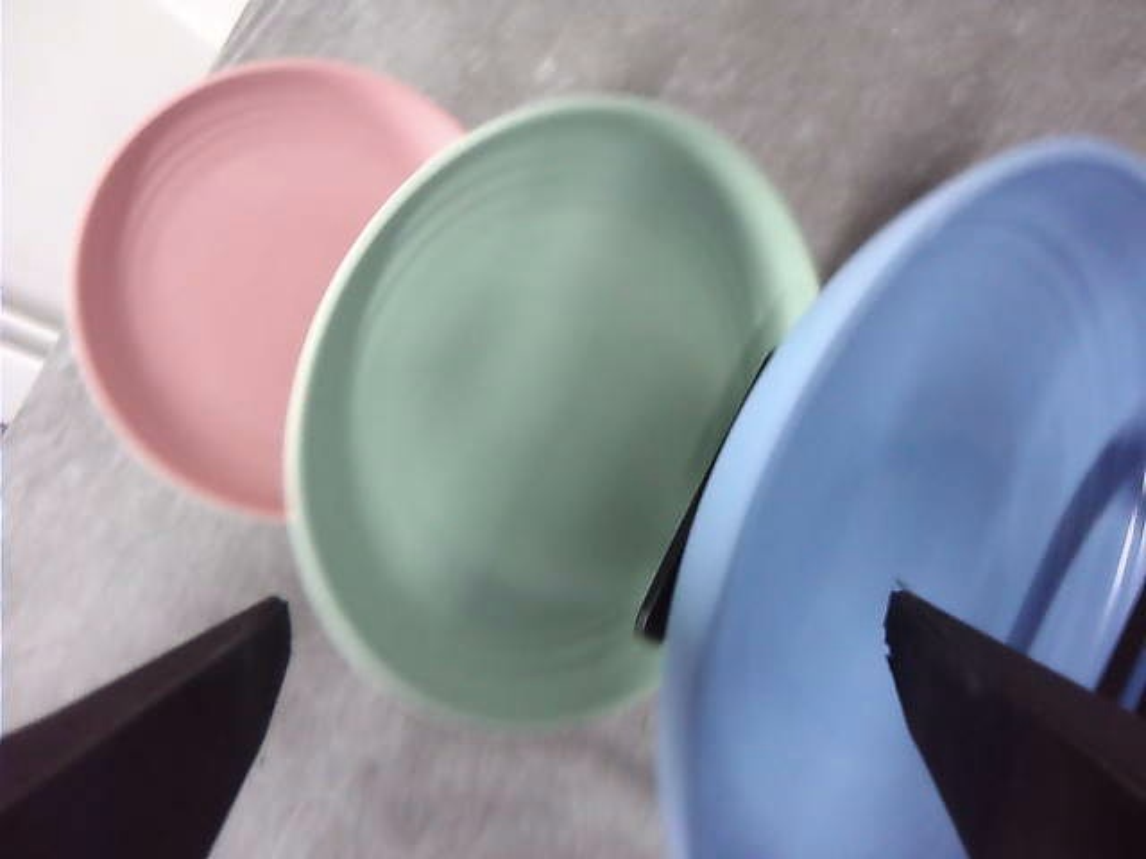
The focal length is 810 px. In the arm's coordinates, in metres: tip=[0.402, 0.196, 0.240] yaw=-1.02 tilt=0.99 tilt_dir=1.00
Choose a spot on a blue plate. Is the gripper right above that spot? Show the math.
Blue plate: pixel (937, 439)
Spot straight below the gripper: (719, 671)
Gap right in the image ≈ 0.042 m
Gap up in the image ≈ 0.054 m
Image right, in the arm's axes = (cos(yaw), sin(yaw)) = (cos(-1.02), sin(-1.02)) = (0.523, -0.852)
Image up, in the arm's axes = (-sin(yaw), cos(yaw)) = (0.852, 0.523)
Move = gap right · image right + gap up · image up = 0.042 · (0.523, -0.852) + 0.054 · (0.852, 0.523) = (0.068, -0.008) m
Goal = tip + move = (0.402, 0.196) + (0.068, -0.008) = (0.470, 0.188) m
Length of the move = √(0.068² + (-0.008)²) = 0.068 m
Lined up (within 0.02 m)? 0.068 ≥ 0.02, so no
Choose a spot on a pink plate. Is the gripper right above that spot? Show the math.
Pink plate: pixel (228, 210)
Spot straight below the gripper: (719, 671)
Gap right in the image ≈ -0.216 m
Gap up in the image ≈ 0.218 m
Image right, in the arm's axes = (cos(yaw), sin(yaw)) = (cos(-1.02), sin(-1.02)) = (0.523, -0.852)
Image up, in the arm's axes = (-sin(yaw), cos(yaw)) = (0.852, 0.523)
Move = gap right · image right + gap up · image up = -0.216 · (0.523, -0.852) + 0.218 · (0.852, 0.523) = (0.073, 0.298) m
Goal = tip + move = (0.402, 0.196) + (0.073, 0.298) = (0.475, 0.494) m
Length of the move = √(0.073² + 0.298²) = 0.307 m
Lined up (within 0.02 m)? 0.307 ≥ 0.02, so no
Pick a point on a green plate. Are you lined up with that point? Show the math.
Green plate: pixel (543, 331)
Spot straight below the gripper: (719, 671)
Gap right in the image ≈ -0.063 m
Gap up in the image ≈ 0.115 m
Image right, in the arm's axes = (cos(yaw), sin(yaw)) = (cos(-1.02), sin(-1.02)) = (0.523, -0.852)
Image up, in the arm's axes = (-sin(yaw), cos(yaw)) = (0.852, 0.523)
Move = gap right · image right + gap up · image up = -0.063 · (0.523, -0.852) + 0.115 · (0.852, 0.523) = (0.065, 0.114) m
Goal = tip + move = (0.402, 0.196) + (0.065, 0.114) = (0.467, 0.310) m
Length of the move = √(0.065² + 0.114²) = 0.131 m
Lined up (within 0.02 m)? 0.131 ≥ 0.02, so no
